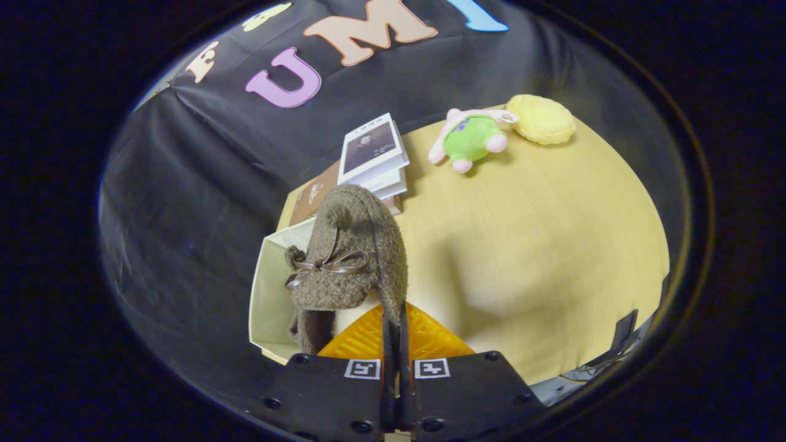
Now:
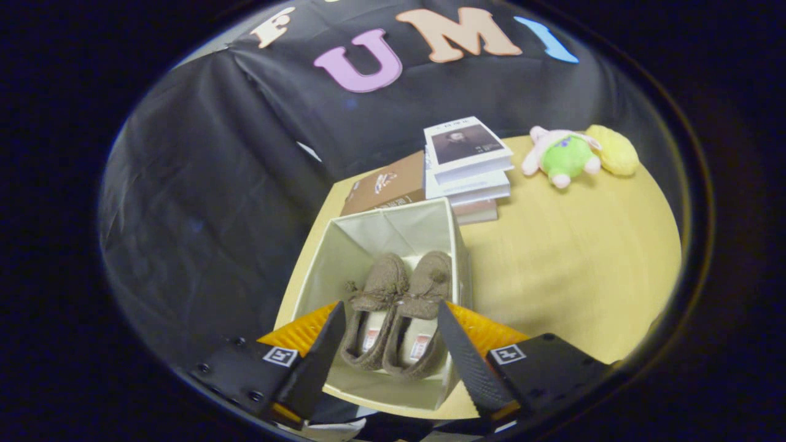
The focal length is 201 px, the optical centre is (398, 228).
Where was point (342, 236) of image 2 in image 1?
[277, 248]
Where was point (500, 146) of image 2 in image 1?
[393, 146]
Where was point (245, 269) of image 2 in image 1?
[229, 281]
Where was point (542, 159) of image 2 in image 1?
[444, 147]
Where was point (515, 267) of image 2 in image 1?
[413, 257]
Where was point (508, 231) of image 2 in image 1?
[410, 224]
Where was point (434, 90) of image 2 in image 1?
[354, 92]
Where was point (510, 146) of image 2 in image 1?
[428, 134]
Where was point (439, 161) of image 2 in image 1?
[345, 170]
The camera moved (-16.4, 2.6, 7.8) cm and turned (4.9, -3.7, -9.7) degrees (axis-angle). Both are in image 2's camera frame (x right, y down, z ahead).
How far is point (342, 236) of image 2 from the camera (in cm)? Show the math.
Match in image 1: (277, 248)
Lens distortion: too large to triangulate
Estimated depth ≈ 34.0 cm
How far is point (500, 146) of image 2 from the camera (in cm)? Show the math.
Match in image 1: (393, 146)
Lens distortion: too large to triangulate
Estimated depth ≈ 35.7 cm
